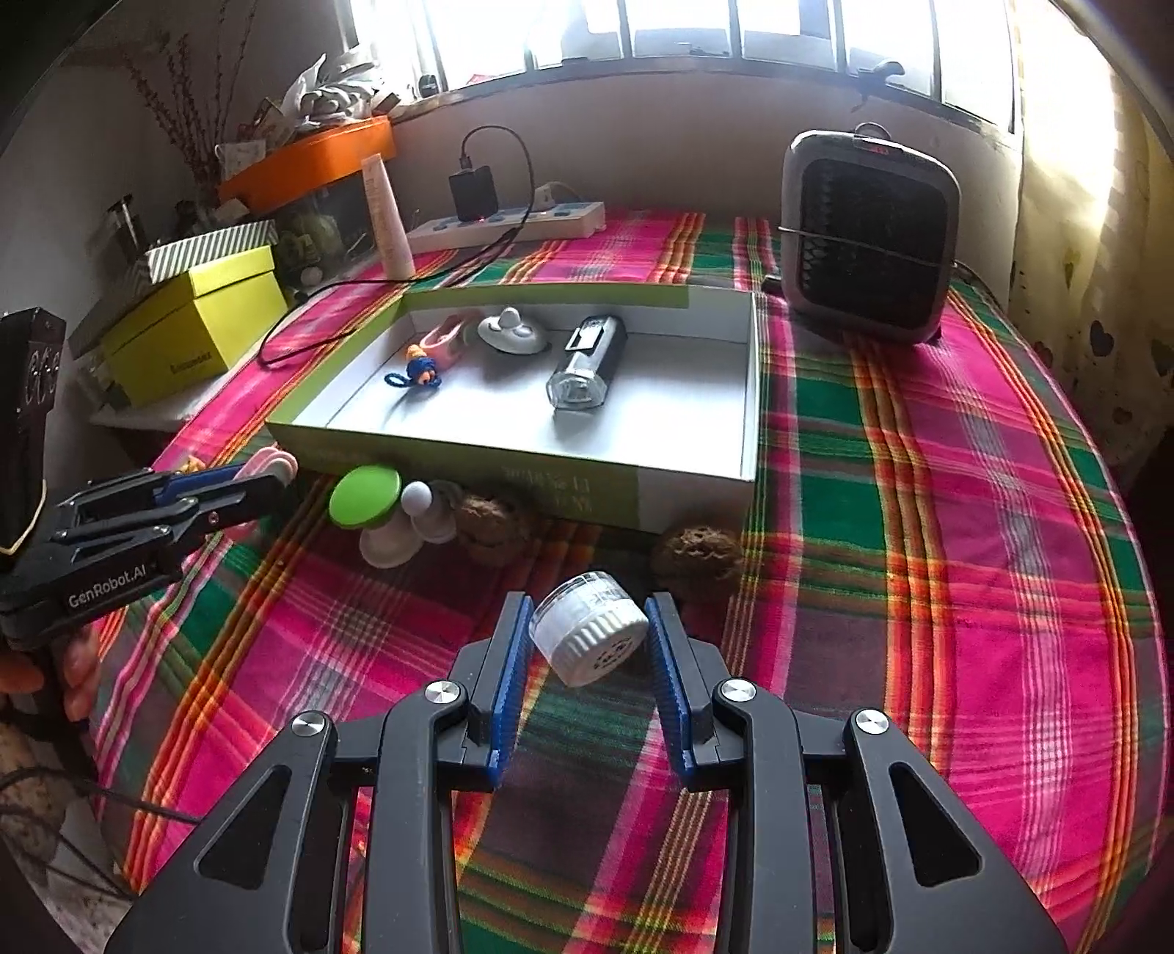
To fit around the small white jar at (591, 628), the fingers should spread 0.026m.
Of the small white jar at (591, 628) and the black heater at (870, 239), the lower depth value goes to the small white jar.
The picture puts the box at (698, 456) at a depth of 0.189m.
